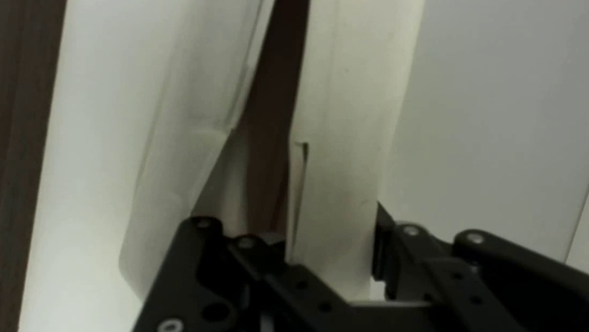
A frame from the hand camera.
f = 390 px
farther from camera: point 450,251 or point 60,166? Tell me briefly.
From the camera's viewpoint, the farther of point 450,251 and point 60,166 is point 60,166.

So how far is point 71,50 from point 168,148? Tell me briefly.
Taking depth into account, point 71,50 and point 168,148 are 0.05 metres apart.

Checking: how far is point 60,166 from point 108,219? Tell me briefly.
Point 60,166 and point 108,219 sit about 0.03 metres from each other.

